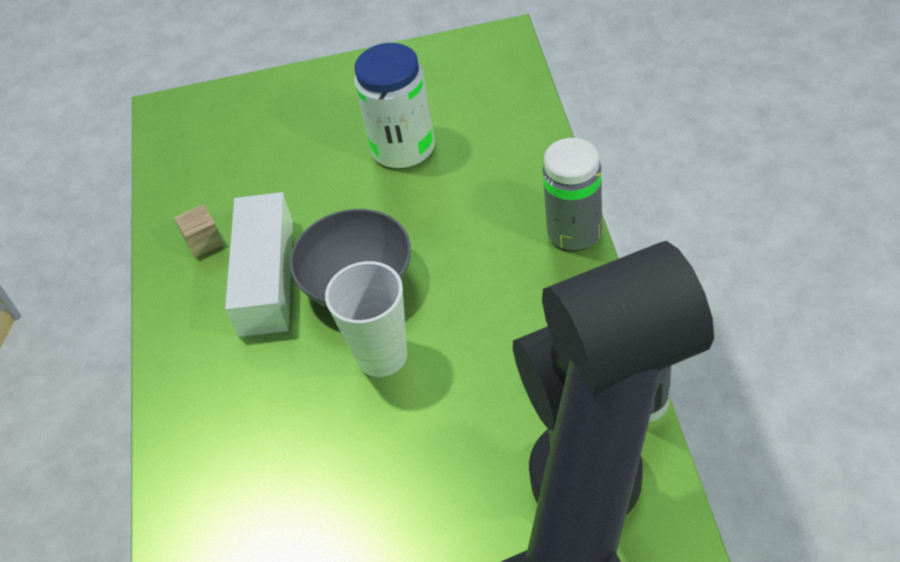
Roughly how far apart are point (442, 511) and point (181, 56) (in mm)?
1964

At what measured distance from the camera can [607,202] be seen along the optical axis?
7.549ft

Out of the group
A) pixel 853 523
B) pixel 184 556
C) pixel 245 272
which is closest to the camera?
pixel 184 556

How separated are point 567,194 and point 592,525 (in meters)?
0.492

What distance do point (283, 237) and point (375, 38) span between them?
154.9cm

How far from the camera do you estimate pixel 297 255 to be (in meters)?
1.245

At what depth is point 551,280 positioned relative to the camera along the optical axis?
4.032ft

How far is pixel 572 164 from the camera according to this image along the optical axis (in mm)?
1166

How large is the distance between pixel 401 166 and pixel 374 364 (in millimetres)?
301

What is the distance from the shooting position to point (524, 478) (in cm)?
108.2

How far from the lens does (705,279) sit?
2151mm

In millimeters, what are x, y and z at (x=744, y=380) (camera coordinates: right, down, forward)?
(522, 176, 2001)

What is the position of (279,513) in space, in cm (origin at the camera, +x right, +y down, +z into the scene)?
(-16.4, 22.4, 108.9)

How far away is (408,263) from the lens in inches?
47.63

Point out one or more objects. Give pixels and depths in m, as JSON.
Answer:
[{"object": "cube", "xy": [199, 230], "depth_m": 1.286}, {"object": "bowl", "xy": [346, 248], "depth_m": 1.280}]

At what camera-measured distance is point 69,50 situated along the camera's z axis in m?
2.824

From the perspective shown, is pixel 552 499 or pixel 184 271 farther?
pixel 184 271

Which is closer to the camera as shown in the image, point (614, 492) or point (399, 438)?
point (614, 492)
